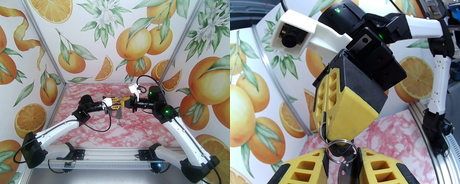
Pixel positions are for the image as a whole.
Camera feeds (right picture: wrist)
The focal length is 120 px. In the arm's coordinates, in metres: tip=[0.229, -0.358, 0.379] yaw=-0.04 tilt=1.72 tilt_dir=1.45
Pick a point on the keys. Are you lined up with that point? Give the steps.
Keys: pixel (345, 173)
Going straight down, the gripper lands at: (336, 148)
Offset right in the picture ≈ 0.002 m
Offset up in the picture ≈ -0.020 m
Picture right, in the arm's axes = (cos(yaw), sin(yaw)) = (cos(-0.04), sin(-0.04)) = (0.999, -0.040)
Picture up, in the arm's axes = (-sin(yaw), cos(yaw)) = (0.040, 0.999)
Move = offset right · picture right + offset up · picture up = 0.002 · (0.999, -0.040) + (-0.020) · (0.040, 0.999) = (0.001, -0.020) m
Target = tip + move = (0.229, -0.358) + (0.001, -0.020) = (0.230, -0.378) m
Length of the move = √(0.001² + (-0.020)²) = 0.02002 m
Lined up (within 0.02 m)? 0.02002 ≥ 0.02, so no
